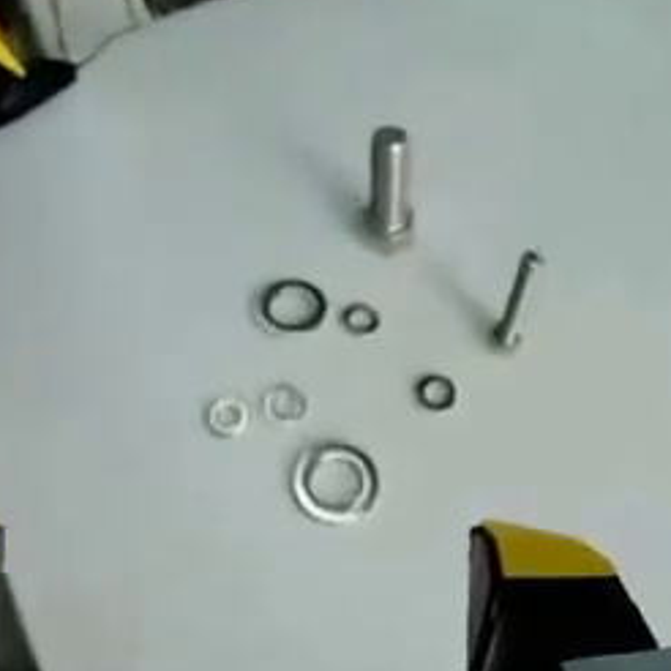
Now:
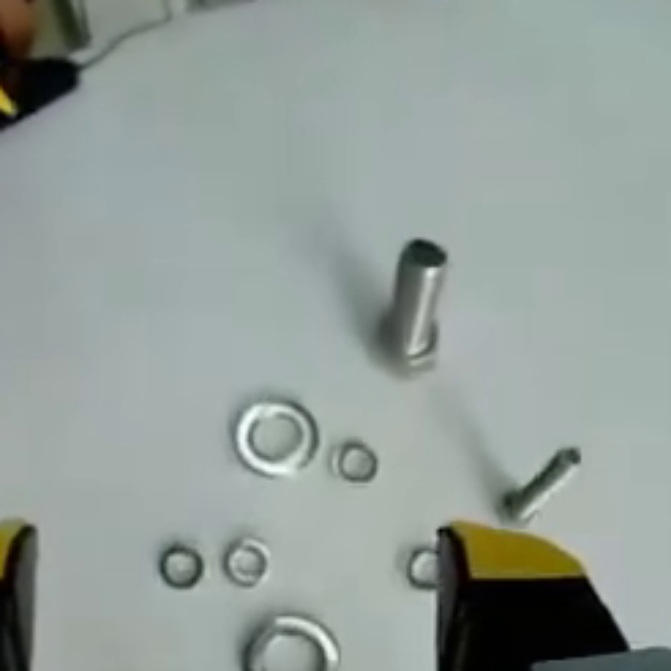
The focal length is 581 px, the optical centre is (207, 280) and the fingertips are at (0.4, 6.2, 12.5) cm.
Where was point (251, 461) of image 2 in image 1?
[272, 329]
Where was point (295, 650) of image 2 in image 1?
[336, 474]
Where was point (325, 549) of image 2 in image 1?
[347, 388]
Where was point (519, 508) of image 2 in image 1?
[504, 336]
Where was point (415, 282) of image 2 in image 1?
[386, 164]
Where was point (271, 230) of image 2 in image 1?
[263, 162]
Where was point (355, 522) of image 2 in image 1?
[369, 364]
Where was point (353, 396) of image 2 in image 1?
[350, 271]
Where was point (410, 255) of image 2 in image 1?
[378, 142]
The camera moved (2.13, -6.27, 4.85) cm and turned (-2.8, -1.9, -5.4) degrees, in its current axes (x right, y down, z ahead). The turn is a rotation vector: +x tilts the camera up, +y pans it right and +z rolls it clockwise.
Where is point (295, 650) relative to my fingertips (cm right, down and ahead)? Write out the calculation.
Same point in image 1: (336, 474)
Lens distortion: too large to triangulate
Depth by eye ≈ 18.1 cm
Right of the camera ≈ 3.3 cm
Down from the camera ≈ 13.7 cm
Offset = (right, down, depth) - fingertips = (3.3, 13.7, 18.1) - (0.4, 6.2, 12.5) = (2.9, 7.5, 5.6) cm
Would the fingertips close on that exact spot? no
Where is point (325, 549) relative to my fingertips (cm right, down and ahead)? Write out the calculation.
Same point in image 1: (347, 388)
Lens distortion: too large to triangulate
Depth by eye ≈ 20.6 cm
Right of the camera ≈ 4.6 cm
Down from the camera ≈ 10.5 cm
Offset = (right, down, depth) - fingertips = (4.6, 10.5, 20.6) - (0.4, 6.2, 12.5) = (4.2, 4.3, 8.1) cm
Would the fingertips close on that exact spot? no
